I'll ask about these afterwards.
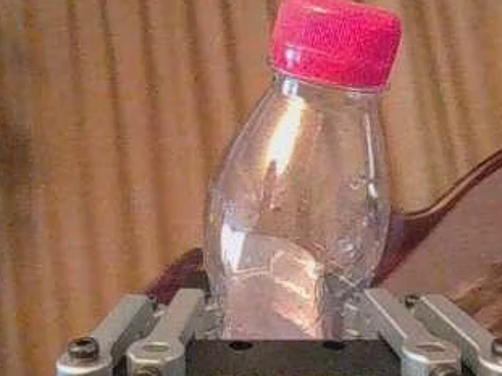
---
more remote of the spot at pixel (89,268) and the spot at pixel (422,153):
spot at pixel (89,268)
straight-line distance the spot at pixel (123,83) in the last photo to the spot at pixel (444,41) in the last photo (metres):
1.27
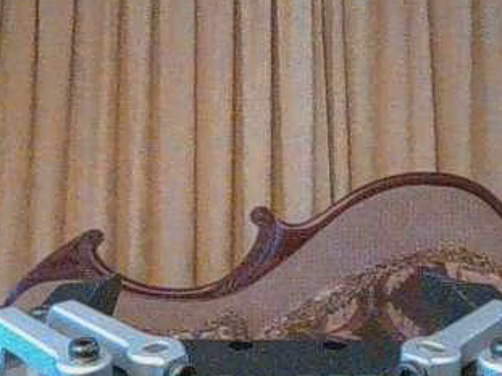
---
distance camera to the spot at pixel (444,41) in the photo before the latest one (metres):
2.25
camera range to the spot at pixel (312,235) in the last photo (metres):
2.04
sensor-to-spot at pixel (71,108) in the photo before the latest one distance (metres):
2.64
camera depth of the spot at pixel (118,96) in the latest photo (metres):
2.64
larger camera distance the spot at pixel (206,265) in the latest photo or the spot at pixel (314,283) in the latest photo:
spot at pixel (206,265) in the latest photo
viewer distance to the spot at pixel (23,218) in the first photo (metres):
2.71
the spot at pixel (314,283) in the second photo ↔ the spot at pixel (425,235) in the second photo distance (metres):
0.37
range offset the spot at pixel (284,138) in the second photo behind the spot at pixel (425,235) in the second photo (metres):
0.61
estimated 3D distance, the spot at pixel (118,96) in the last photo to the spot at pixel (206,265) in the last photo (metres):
0.80
